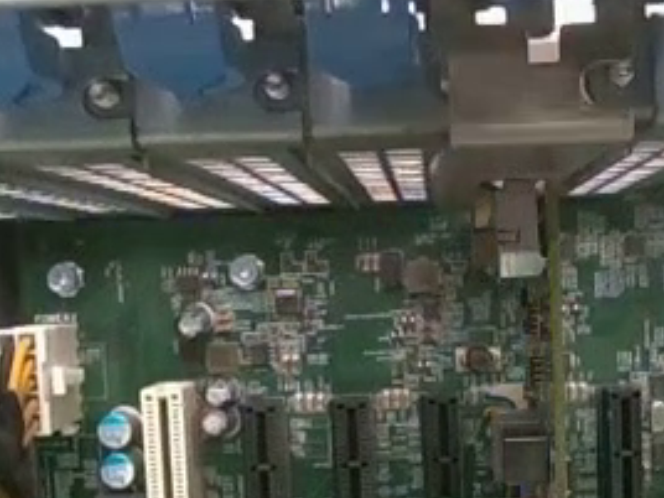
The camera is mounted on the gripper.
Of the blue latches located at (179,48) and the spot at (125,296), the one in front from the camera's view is the blue latches located at (179,48).
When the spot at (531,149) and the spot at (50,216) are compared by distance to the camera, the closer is the spot at (531,149).
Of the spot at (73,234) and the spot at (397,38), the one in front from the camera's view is the spot at (397,38).
